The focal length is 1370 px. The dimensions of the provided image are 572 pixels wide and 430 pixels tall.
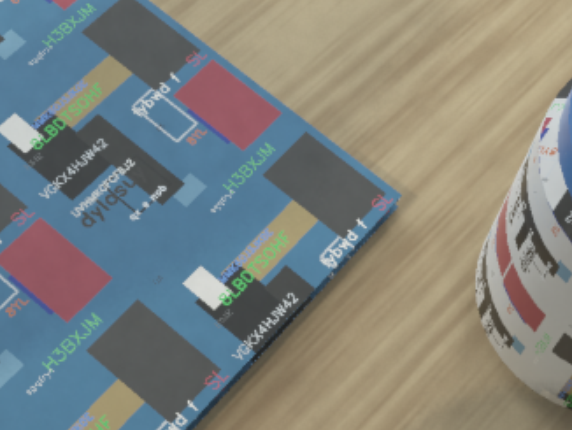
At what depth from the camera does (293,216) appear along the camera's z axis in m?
0.436

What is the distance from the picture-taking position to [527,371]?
0.413m

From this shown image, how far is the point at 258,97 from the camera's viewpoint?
455 millimetres

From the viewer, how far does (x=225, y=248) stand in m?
0.429

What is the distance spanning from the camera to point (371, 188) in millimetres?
443

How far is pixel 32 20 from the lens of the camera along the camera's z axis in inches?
18.14

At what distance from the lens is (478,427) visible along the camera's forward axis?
0.419 metres

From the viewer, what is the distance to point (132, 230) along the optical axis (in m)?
0.429

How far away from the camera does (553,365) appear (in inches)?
15.72
